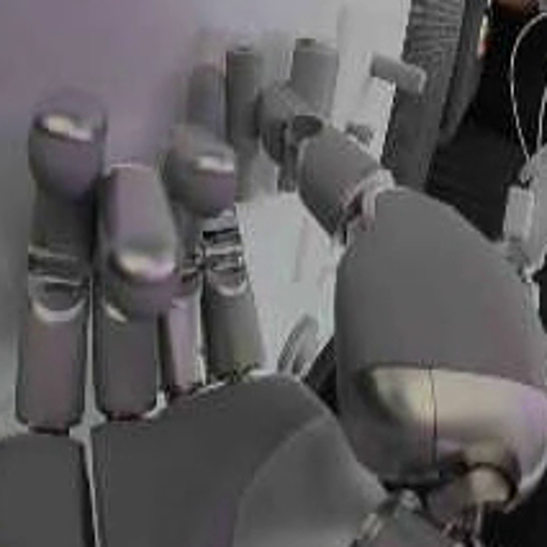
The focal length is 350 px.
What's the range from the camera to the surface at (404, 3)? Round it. 27 cm
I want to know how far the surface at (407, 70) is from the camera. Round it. 22 cm
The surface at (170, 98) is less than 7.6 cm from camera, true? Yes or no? No
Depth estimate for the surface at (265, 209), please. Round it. 20 cm
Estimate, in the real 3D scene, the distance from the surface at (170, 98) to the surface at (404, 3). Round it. 27 cm
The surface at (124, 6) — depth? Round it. 9 cm
